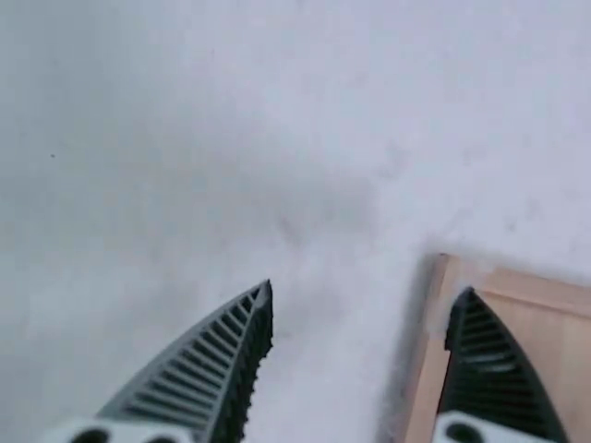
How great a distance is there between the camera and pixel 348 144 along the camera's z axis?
0.15 m

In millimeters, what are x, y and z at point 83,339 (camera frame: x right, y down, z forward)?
(-75, 41, 148)

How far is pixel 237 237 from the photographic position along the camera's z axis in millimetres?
151

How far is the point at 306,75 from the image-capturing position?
152mm

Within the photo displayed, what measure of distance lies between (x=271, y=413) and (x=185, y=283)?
5.7 centimetres

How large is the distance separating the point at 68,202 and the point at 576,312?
0.19m

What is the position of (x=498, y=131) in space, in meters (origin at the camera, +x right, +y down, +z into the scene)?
(0.076, -0.034, 0.158)

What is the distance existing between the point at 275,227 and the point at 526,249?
0.10 metres

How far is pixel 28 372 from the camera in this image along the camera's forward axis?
0.15 meters

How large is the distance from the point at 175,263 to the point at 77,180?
0.04m

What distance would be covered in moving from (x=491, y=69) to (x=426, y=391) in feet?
0.40

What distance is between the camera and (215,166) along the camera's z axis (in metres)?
0.15

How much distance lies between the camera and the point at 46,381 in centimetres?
14.7

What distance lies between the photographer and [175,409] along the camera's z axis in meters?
0.08

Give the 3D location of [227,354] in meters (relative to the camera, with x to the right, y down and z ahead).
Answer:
(-0.016, 0.031, 0.099)

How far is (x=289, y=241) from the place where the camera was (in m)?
0.15

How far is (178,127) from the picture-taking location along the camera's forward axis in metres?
0.15

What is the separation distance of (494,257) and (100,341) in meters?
0.15
